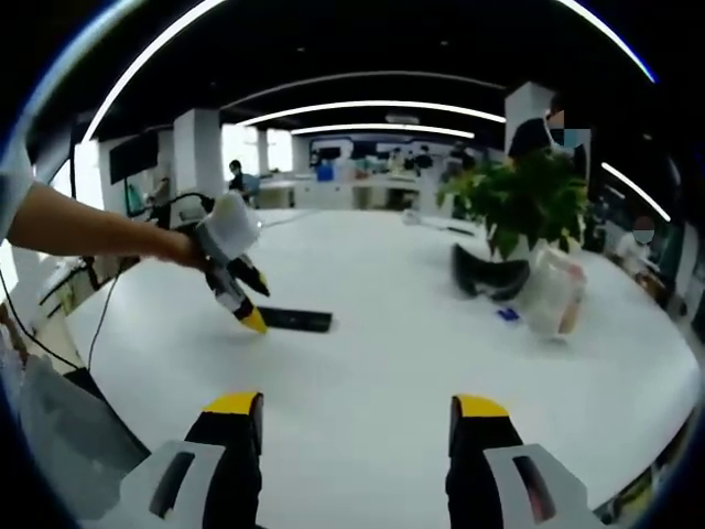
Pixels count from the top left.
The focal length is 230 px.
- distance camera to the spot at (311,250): 648 mm
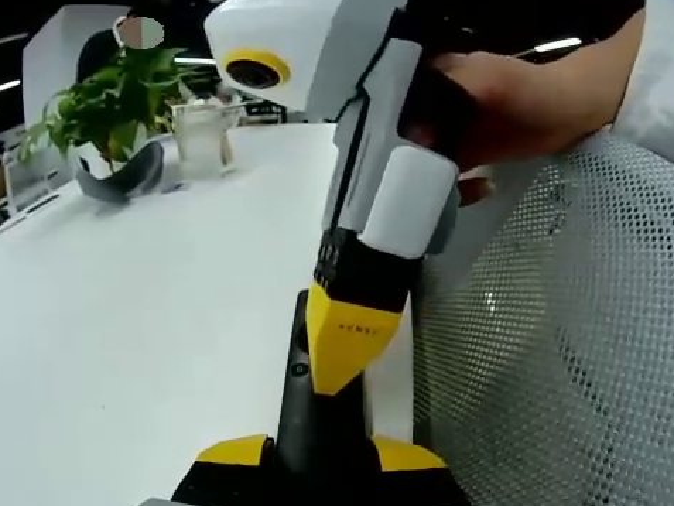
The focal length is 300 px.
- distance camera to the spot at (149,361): 153 mm
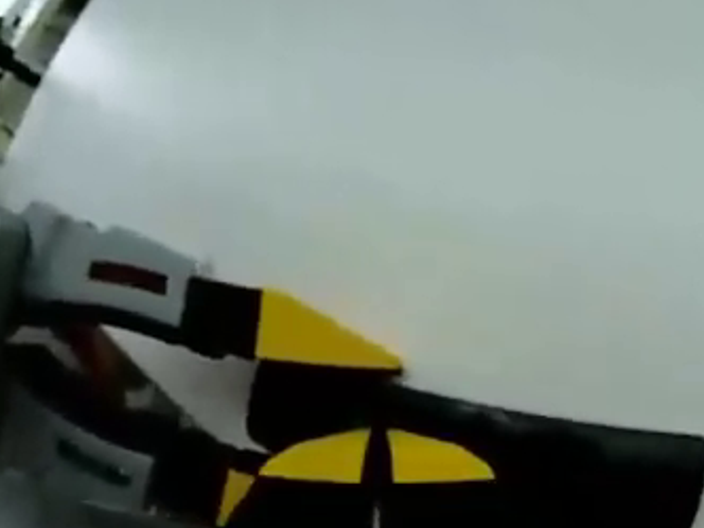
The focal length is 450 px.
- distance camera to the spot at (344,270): 180 mm
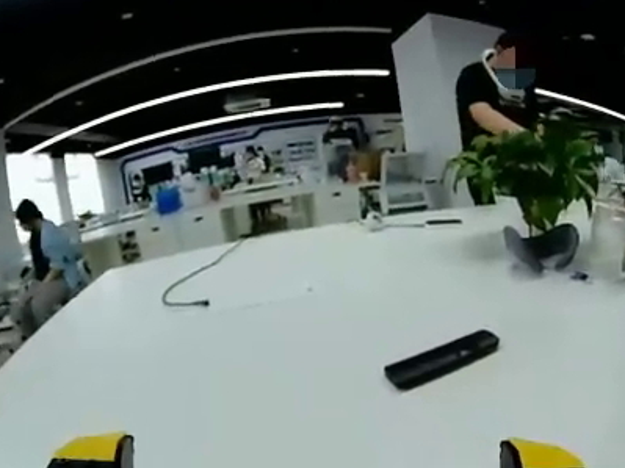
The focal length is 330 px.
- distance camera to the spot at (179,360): 424 mm
